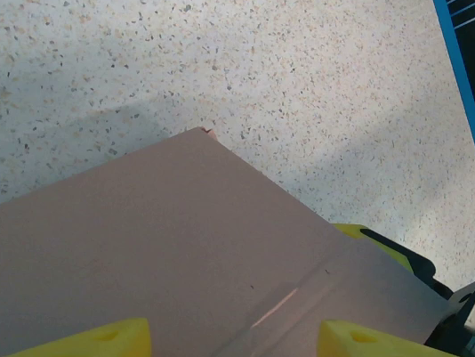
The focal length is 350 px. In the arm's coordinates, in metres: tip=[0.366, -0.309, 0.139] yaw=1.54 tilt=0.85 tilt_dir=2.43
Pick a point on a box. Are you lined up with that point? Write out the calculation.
Box: at (148, 236)
Where the gripper would land if lowered straight down: (179, 319)
Gap right in the picture ≈ -0.002 m
Gap up in the picture ≈ 0.030 m
Picture right, in the arm's axes = (cos(yaw), sin(yaw)) = (cos(1.54), sin(1.54)) = (0.031, 1.000)
Picture up, in the arm's axes = (-sin(yaw), cos(yaw)) = (-1.000, 0.031)
Move = gap right * picture right + gap up * picture up = -0.002 * (0.031, 1.000) + 0.030 * (-1.000, 0.031) = (-0.030, -0.001) m
New position = tip + move = (0.366, -0.309) + (-0.030, -0.001) = (0.336, -0.310) m
Distance to move = sqrt((-0.030)^2 + (-0.001)^2) = 0.030 m
Lined up (within 0.02 m)? 0.030 >= 0.02, so no
